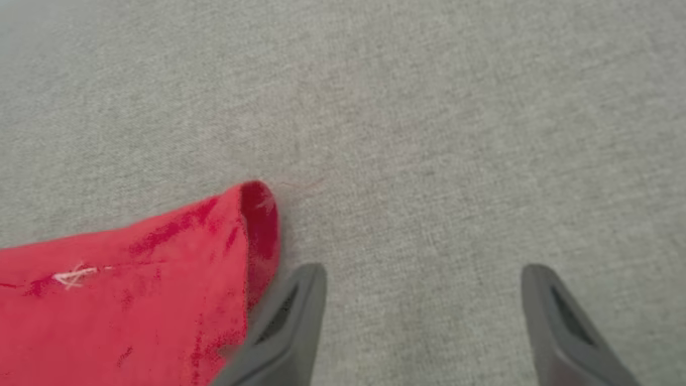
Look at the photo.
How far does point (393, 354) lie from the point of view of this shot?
about 13.5cm

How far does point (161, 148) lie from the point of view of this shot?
about 21.5cm

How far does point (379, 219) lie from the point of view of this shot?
about 15.8cm

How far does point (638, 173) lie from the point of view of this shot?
about 13.5cm

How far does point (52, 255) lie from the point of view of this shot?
about 20.2cm

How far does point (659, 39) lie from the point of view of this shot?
about 15.5cm

